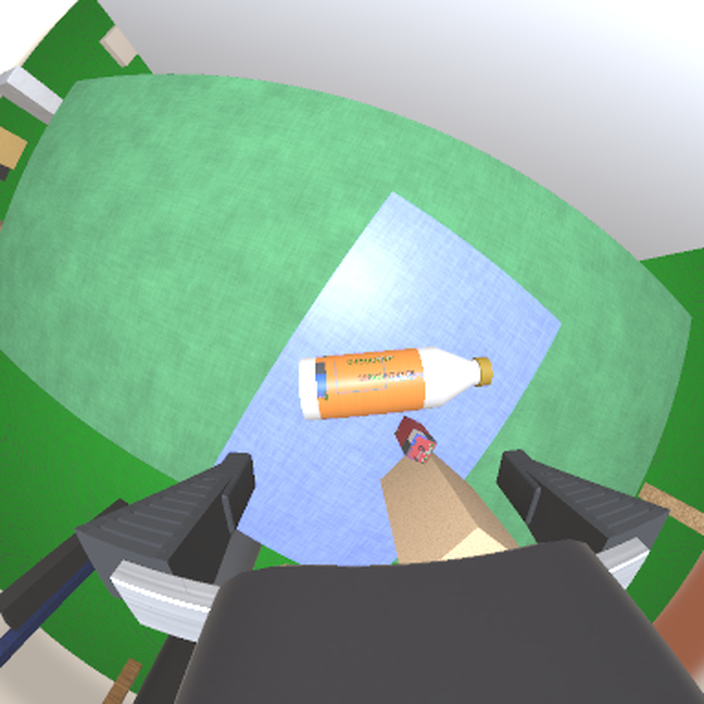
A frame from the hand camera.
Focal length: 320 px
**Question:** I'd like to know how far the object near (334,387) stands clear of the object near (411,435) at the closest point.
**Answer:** 13 millimeters

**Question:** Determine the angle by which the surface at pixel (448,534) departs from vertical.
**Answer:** 0 deg

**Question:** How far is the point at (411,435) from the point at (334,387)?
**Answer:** 85 millimeters

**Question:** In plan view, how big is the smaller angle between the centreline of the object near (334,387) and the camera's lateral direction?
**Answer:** 5 deg

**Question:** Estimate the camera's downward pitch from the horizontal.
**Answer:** 86 deg

